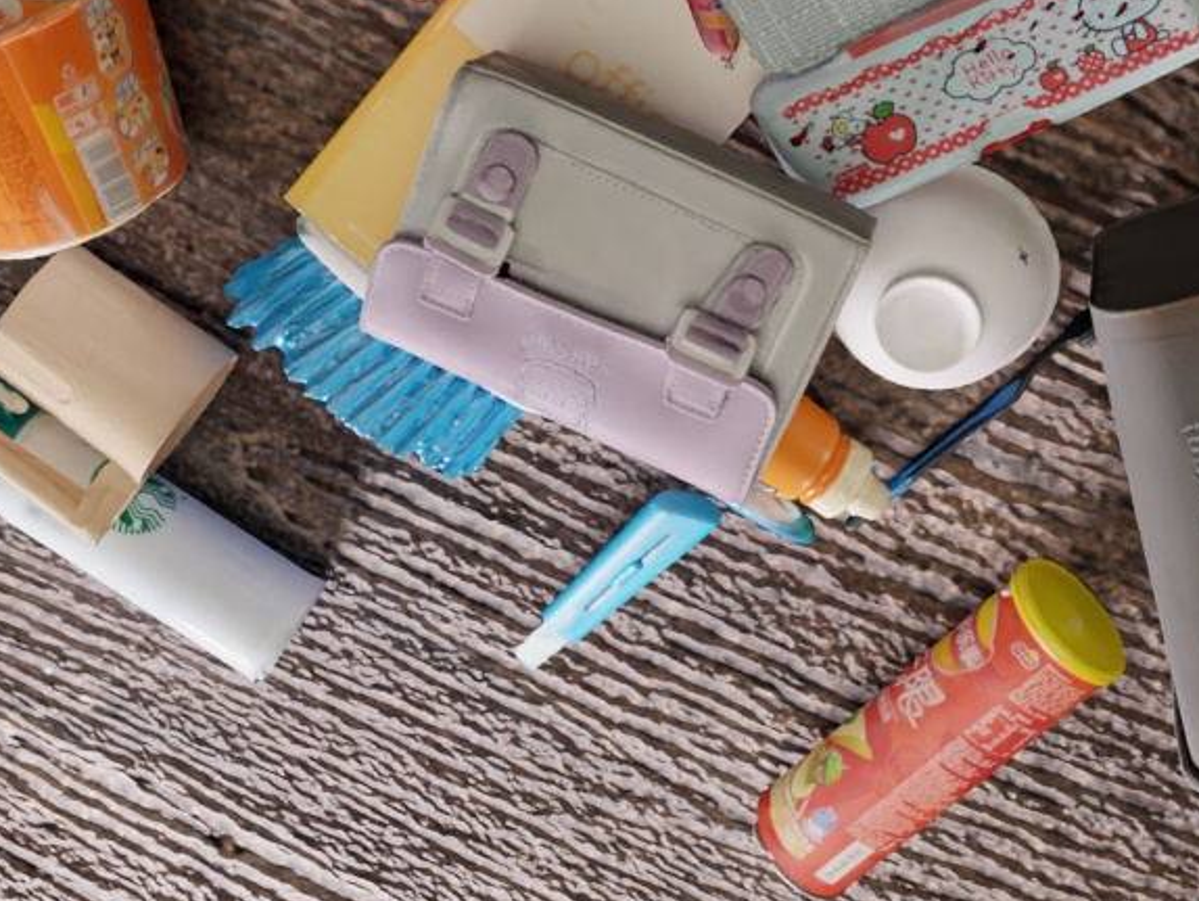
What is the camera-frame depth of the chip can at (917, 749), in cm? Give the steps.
Opposite edges: (779, 871), (1095, 595)
Real size across the line of sight: about 21.8 cm
Apparent size = sqrt((1095 - 779)^2 + (871 - 595)^2) = 420 px
Focal length: about 1920 px
Depth = focal length * real size / apparent size = 1920 * 21.8 / 420 = 99.7 cm
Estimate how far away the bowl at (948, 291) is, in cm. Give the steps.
Opposite edges: (852, 281), (1061, 280)
Real size across the line of sight: about 9.8 cm
Apparent size = sqrt((1061 - 852)^2 + (281 - 280)^2) = 209 px
Depth = focal length * real size / apparent size = 1920 * 9.8 / 209 = 90.0 cm
